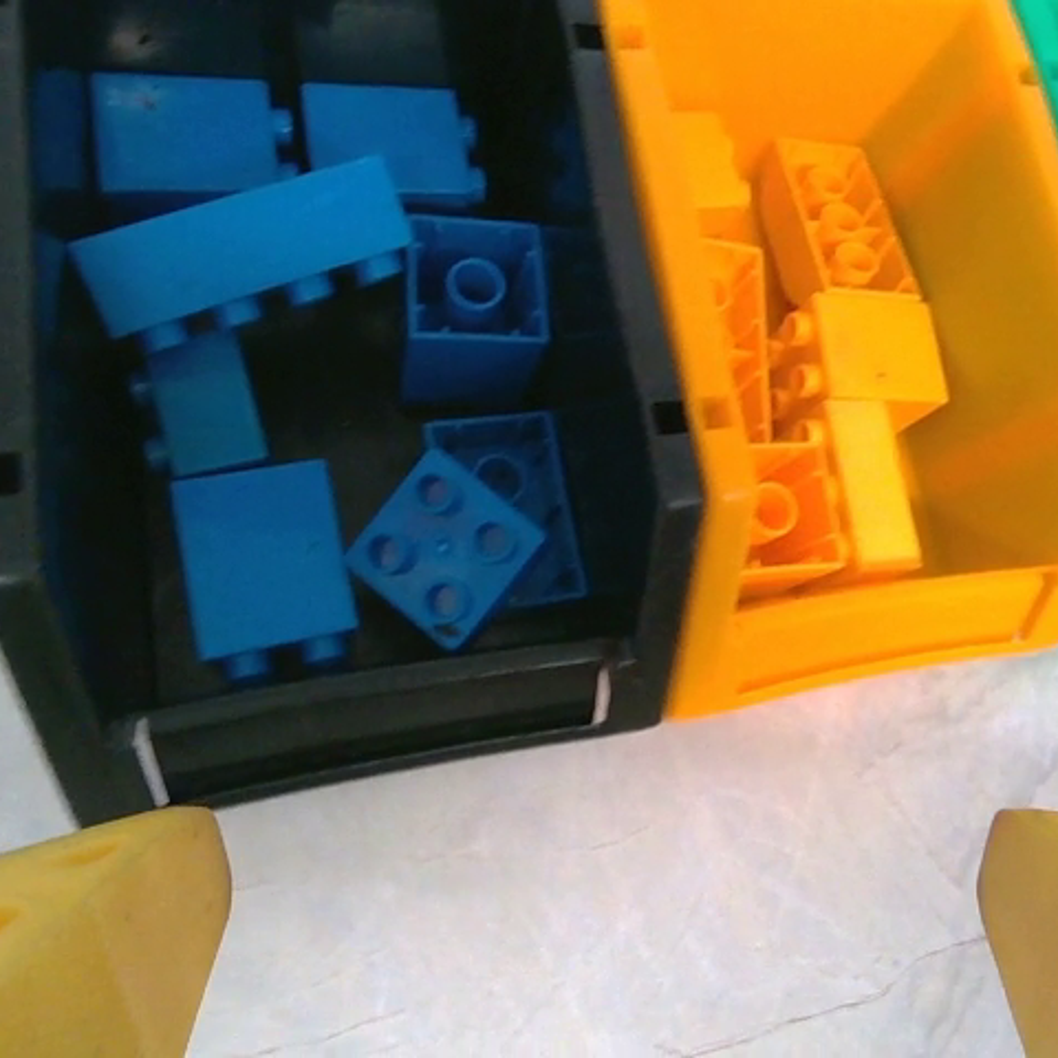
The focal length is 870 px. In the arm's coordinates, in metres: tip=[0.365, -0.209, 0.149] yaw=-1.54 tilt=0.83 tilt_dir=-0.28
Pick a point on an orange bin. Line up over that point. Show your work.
Orange bin: at (979, 413)
Spot straight below the gripper: (434, 840)
Error right in the image ≈ 0.141 m
Error up in the image ≈ 0.114 m
Image right, in the arm's axes = (cos(yaw), sin(yaw)) = (cos(-1.54), sin(-1.54)) = (0.031, -1.000)
Image up, in the arm's axes = (-sin(yaw), cos(yaw)) = (1.000, 0.031)
Move = error right × image right + error up × image up = 0.141 × (0.031, -1.000) + 0.114 × (1.000, 0.031) = (0.118, -0.137) m
Target = tip + move = (0.365, -0.209) + (0.118, -0.137) = (0.483, -0.346) m
Distance to move = √(0.118² + (-0.137)²) = 0.181 m
Lined up to begin with (within 0.02 m)? 0.181 ≥ 0.02, so no
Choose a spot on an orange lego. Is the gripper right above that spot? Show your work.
Orange lego: at (854, 342)
Spot straight below the gripper: (434, 840)
Error right in the image ≈ 0.102 m
Error up in the image ≈ 0.130 m
Image right, in the arm's axes = (cos(yaw), sin(yaw)) = (cos(-1.54), sin(-1.54)) = (0.031, -1.000)
Image up, in the arm's axes = (-sin(yaw), cos(yaw)) = (1.000, 0.031)
Move = error right × image right + error up × image up = 0.102 × (0.031, -1.000) + 0.130 × (1.000, 0.031) = (0.133, -0.098) m
Target = tip + move = (0.365, -0.209) + (0.133, -0.098) = (0.498, -0.307) m
Distance to move = √(0.133² + (-0.098)²) = 0.165 m
Lined up (within 0.02 m)? 0.165 ≥ 0.02, so no
